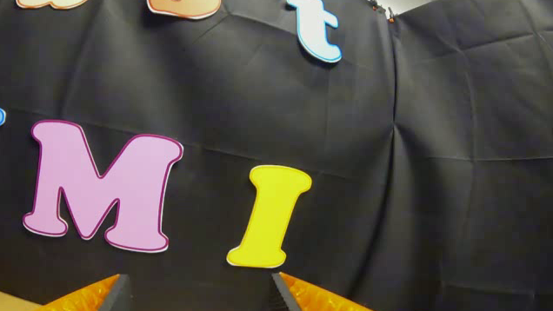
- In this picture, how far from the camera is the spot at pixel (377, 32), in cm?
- 102.7 centimeters
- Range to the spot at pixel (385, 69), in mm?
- 994 millimeters
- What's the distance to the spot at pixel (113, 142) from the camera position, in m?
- 0.542 meters
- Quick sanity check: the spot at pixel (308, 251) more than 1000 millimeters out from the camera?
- no
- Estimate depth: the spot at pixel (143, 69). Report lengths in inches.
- 22.7 inches
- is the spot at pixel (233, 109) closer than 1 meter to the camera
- yes
